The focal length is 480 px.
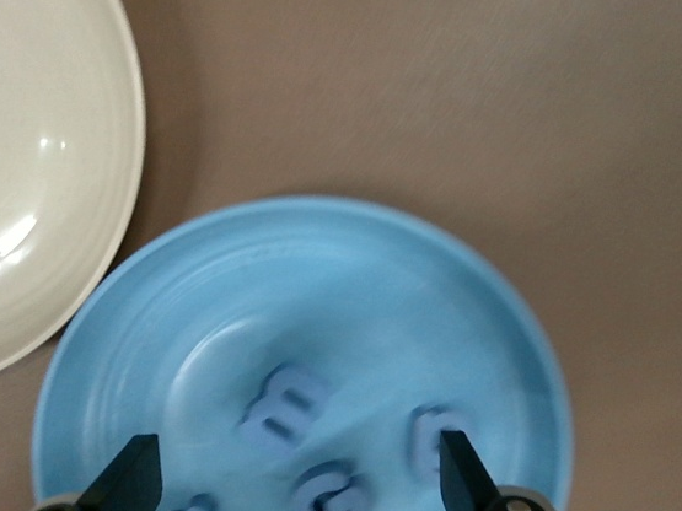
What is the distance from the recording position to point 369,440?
197mm

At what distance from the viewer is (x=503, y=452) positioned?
19.4cm

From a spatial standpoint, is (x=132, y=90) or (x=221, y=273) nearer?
(x=132, y=90)

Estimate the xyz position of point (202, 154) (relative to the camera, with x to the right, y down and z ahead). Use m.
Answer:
(-0.055, -0.040, 0.188)

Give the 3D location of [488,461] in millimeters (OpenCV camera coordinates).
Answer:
(61, 86, 196)

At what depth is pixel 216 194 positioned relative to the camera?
0.19m

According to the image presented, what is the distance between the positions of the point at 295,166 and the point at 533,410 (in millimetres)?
135

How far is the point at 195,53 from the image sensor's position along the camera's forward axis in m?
0.18

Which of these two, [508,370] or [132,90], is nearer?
[132,90]

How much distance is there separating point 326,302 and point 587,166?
121 millimetres

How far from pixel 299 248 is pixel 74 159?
9.3 cm

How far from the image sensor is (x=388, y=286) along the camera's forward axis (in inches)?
7.45

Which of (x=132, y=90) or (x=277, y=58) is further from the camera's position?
(x=277, y=58)

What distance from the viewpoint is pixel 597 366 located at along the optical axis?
0.672 feet

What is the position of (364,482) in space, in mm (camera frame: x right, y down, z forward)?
(10, 96, 198)

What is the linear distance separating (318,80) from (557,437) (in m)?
0.17

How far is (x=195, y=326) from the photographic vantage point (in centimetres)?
18.8

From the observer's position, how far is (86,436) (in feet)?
0.59

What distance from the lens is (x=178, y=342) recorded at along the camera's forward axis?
0.19m

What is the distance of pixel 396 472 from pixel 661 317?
0.431ft

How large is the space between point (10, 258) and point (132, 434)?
85mm
